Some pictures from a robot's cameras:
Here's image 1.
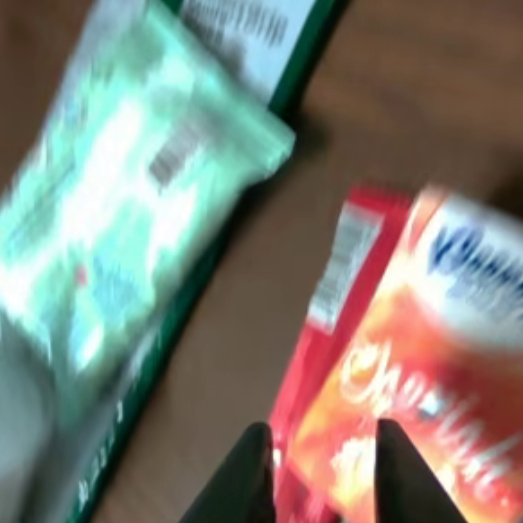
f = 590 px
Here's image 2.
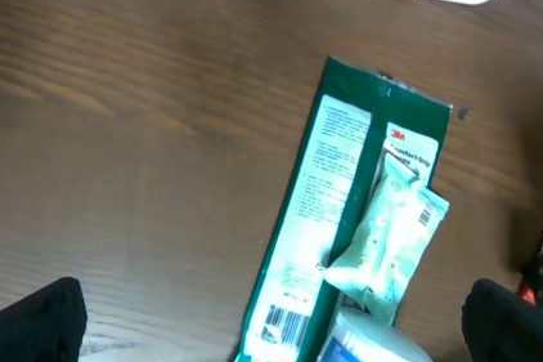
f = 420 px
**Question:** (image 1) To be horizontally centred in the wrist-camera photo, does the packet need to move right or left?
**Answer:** Right

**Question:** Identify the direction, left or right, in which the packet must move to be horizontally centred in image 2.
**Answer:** Left

